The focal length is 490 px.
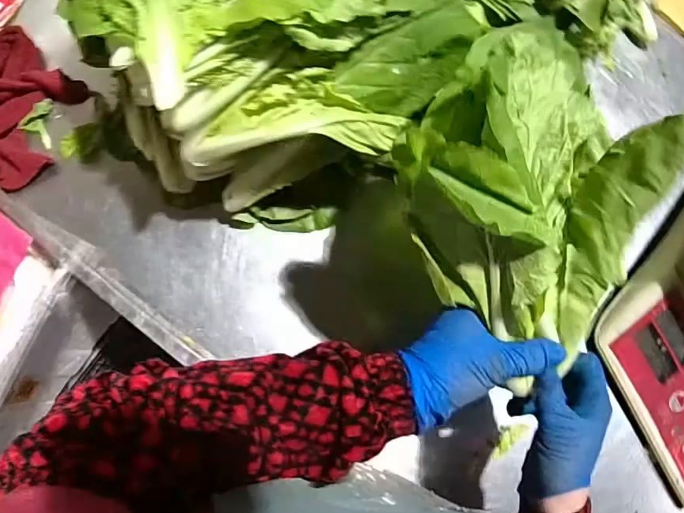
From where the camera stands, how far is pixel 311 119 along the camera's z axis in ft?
1.212

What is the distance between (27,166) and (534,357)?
571 mm

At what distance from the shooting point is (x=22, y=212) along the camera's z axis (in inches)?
19.13

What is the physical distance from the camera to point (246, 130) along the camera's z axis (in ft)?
1.205

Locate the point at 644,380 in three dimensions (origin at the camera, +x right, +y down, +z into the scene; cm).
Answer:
(34.7, 12.8, 45.4)

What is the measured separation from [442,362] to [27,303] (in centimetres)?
42.7

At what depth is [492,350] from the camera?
0.308 metres

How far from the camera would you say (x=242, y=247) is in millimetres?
496

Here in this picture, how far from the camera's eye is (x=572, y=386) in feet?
1.071

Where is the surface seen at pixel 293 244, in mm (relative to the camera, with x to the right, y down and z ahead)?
(-49, -12, 494)

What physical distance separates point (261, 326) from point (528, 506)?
306 mm

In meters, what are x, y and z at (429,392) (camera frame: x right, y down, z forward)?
(0.057, 0.084, 0.295)

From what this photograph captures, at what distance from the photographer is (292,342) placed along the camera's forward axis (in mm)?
476

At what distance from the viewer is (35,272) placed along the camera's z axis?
45.1cm

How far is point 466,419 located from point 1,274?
1.761ft

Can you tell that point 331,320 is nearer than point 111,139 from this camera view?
No

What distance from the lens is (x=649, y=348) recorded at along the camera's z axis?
17.57 inches

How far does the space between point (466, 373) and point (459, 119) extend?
160mm

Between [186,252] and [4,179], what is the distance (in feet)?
0.894
